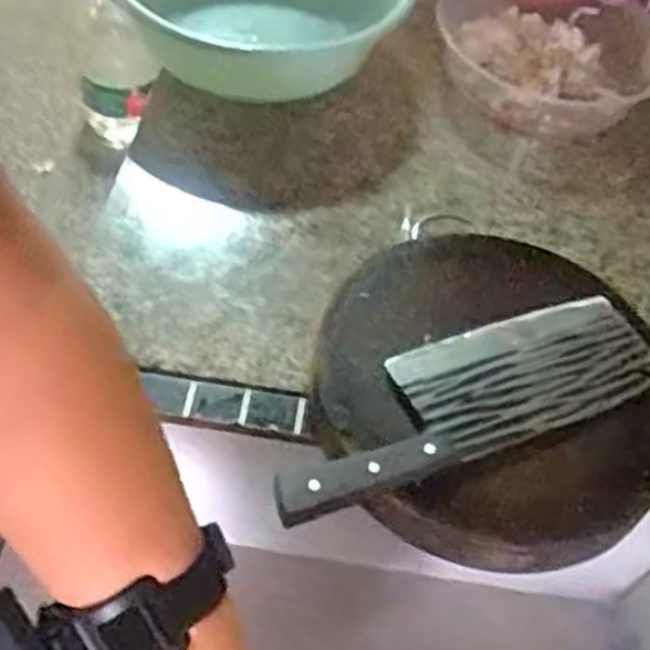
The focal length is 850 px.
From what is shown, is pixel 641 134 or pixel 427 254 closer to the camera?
pixel 427 254

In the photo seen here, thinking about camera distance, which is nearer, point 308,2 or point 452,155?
point 452,155

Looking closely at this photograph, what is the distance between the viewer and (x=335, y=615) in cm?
73.5

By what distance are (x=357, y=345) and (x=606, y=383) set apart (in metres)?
0.178

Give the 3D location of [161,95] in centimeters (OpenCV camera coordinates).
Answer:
(-15.5, -21.8, 80.0)

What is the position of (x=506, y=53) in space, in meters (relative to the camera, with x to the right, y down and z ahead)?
(0.189, -0.282, 0.881)

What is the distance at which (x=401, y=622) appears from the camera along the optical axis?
73.1 centimetres

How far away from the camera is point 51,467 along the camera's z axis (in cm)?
33.6

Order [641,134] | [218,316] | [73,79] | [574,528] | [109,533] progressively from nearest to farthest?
[109,533], [574,528], [218,316], [641,134], [73,79]

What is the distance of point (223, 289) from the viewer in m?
0.678

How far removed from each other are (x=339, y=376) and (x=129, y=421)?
0.250m

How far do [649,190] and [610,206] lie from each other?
0.170 feet

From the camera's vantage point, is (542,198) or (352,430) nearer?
(352,430)

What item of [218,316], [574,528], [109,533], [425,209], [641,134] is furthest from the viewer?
[641,134]

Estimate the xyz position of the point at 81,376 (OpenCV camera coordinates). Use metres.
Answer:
(-0.098, 0.021, 0.344)

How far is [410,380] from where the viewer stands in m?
0.585

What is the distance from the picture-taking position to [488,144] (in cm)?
80.9

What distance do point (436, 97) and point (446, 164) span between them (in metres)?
0.092

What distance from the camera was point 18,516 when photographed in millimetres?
346

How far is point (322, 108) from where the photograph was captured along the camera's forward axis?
0.816 metres

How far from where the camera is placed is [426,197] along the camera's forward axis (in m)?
0.756

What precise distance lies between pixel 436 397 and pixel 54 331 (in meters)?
0.309

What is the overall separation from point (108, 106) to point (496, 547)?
4.565 feet
